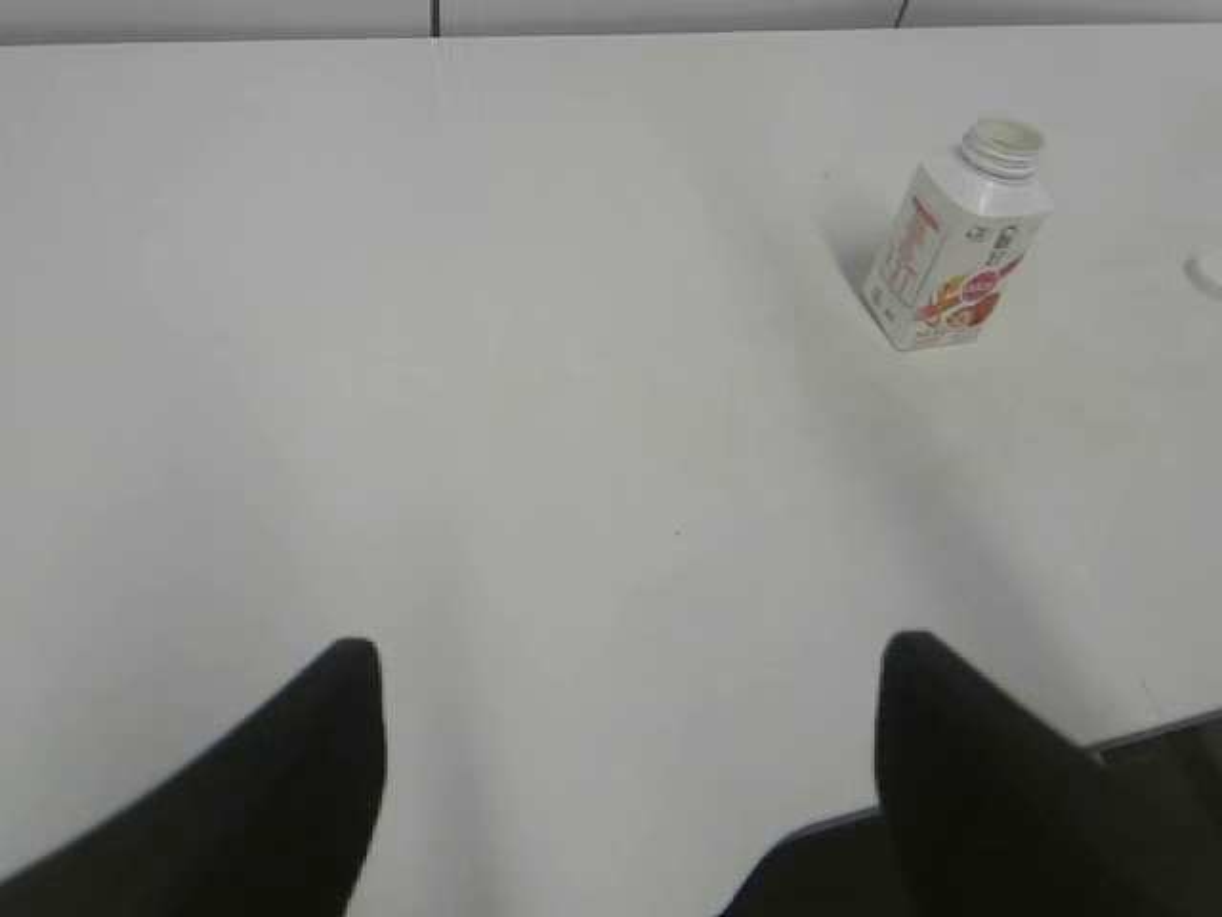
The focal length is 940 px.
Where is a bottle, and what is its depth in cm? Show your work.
Location: (978, 201)
Endpoints: (904, 204), (1016, 266)
Span in the image = √((1016 - 904)² + (266 - 204)²) = 128 px
Actual span ≈ 5.8 cm
Depth = focal length × actual span / span in the image = 940 × 5.8 / 128 = 42.6 cm
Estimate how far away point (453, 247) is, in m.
0.504
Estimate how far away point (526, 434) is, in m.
0.421
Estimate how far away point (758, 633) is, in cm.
36.4
